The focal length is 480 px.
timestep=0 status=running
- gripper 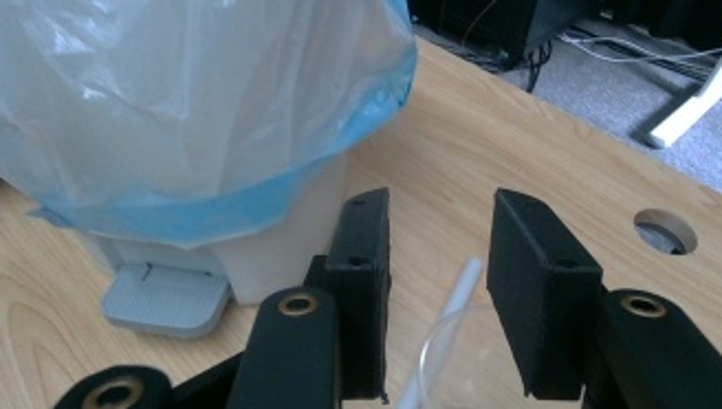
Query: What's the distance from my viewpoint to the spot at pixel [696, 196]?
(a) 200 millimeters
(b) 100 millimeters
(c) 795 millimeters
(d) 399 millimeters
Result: d
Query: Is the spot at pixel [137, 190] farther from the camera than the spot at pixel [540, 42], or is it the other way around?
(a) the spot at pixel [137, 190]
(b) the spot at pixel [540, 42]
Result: b
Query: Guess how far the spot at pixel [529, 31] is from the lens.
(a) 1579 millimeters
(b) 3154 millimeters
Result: a
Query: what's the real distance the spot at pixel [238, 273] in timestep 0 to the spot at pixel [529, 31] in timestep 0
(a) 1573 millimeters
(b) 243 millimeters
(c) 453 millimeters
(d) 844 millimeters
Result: a
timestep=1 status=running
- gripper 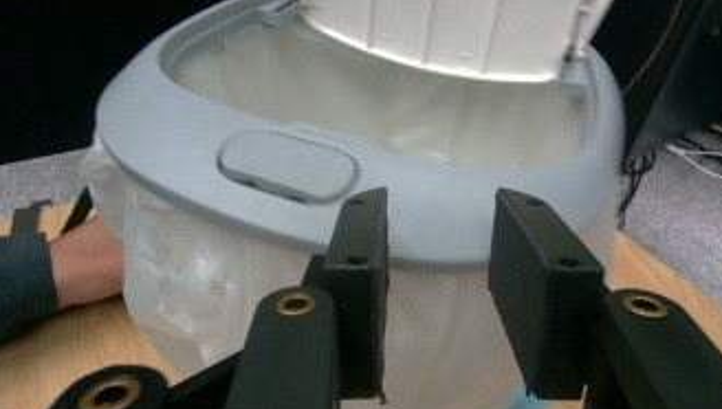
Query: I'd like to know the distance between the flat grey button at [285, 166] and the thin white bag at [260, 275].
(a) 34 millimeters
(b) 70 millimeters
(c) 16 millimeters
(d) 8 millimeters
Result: a
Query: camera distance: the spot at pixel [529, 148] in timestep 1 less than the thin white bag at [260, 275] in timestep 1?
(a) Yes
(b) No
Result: b
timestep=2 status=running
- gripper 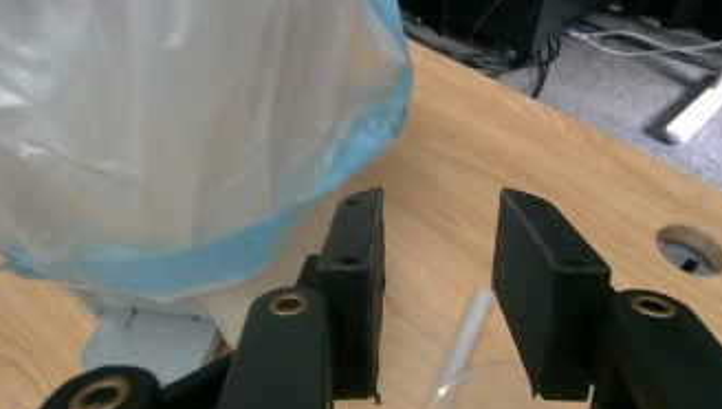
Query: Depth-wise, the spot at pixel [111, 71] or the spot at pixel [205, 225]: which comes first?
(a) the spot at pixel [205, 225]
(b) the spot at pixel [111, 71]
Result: b
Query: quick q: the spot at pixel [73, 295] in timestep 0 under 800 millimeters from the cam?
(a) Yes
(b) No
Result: a
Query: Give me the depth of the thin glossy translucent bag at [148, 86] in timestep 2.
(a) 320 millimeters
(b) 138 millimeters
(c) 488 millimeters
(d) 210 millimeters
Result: b
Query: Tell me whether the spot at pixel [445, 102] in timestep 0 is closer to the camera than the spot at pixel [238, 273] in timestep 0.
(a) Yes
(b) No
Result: b
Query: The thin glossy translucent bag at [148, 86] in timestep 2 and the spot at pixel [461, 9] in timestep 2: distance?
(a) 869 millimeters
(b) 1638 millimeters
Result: b
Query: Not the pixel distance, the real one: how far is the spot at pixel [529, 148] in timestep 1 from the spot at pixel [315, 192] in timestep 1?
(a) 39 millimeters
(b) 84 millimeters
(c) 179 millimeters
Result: c
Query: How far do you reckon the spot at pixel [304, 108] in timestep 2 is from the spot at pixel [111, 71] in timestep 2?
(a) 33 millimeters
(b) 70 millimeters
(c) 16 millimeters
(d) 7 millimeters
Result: b
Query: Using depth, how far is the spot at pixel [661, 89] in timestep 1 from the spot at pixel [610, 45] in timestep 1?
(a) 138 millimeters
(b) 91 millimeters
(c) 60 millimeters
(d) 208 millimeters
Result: d
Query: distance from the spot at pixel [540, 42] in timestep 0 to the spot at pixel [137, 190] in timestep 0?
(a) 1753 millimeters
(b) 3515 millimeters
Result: a
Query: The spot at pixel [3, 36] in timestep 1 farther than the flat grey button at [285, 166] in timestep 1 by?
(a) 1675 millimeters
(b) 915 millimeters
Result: b
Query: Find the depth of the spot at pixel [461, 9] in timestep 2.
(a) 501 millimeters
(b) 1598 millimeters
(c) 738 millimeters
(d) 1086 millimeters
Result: b
